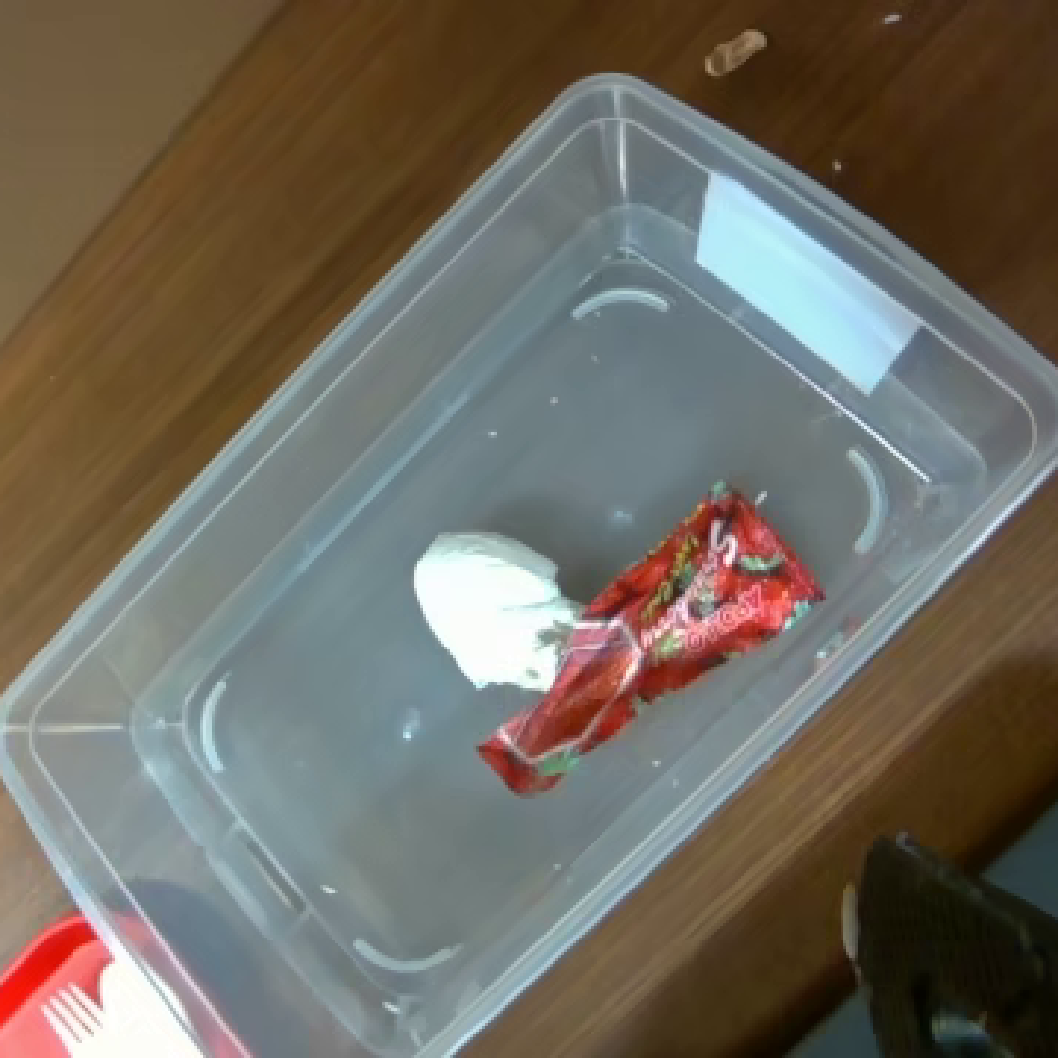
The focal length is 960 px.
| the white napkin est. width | 0.061 m |
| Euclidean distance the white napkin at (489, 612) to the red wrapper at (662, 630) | 0.066 m |
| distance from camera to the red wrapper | 0.358 m |
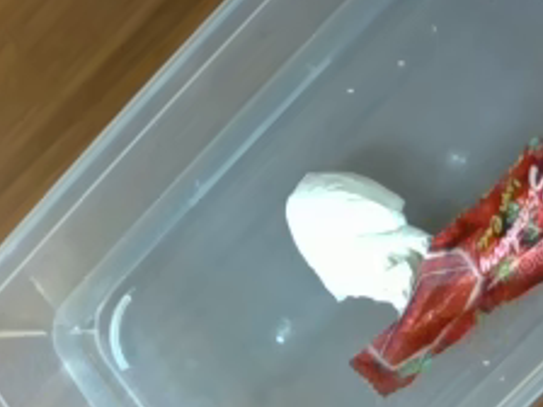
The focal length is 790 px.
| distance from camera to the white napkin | 0.350 m |
